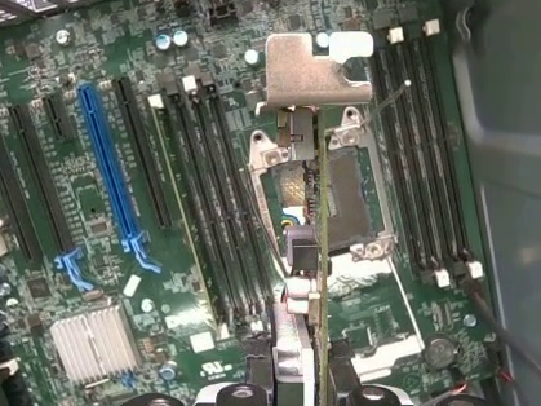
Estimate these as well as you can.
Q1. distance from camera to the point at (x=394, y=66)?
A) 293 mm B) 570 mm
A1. A) 293 mm

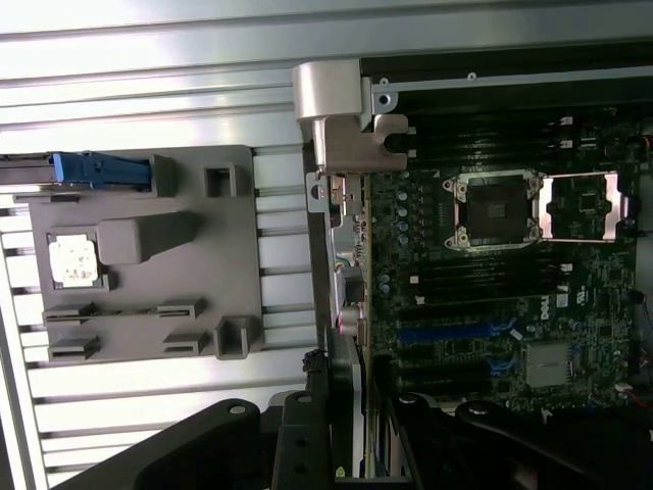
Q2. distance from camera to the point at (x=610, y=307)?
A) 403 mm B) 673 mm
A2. A) 403 mm

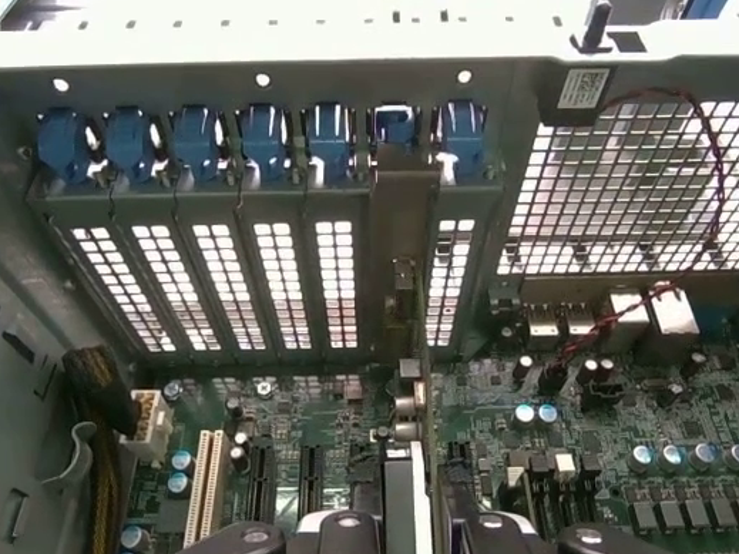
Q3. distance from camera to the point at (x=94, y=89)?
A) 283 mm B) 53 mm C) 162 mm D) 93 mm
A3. C) 162 mm

